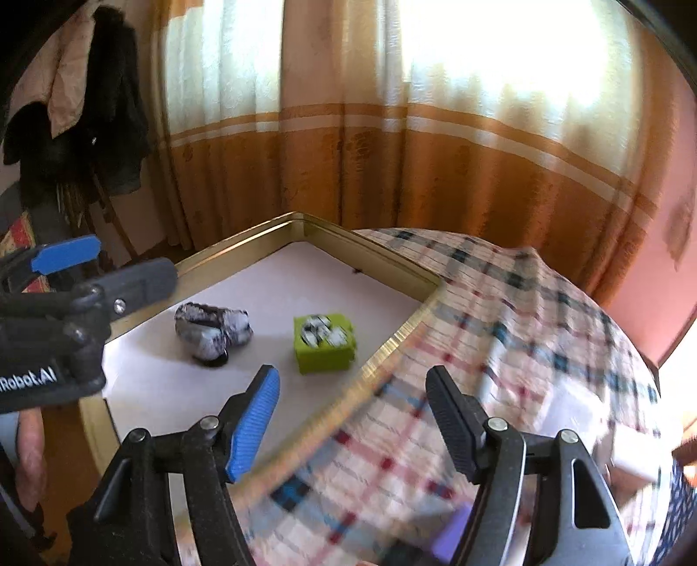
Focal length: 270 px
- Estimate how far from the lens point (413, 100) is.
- 44.6 centimeters.
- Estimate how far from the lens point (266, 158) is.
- 72.7 centimeters.
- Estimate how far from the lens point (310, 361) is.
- 18.1 centimeters.
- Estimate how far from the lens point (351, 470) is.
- 14.8 centimeters.
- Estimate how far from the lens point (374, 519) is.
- 12.3 centimeters.
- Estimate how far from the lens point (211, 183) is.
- 97.9 centimeters.
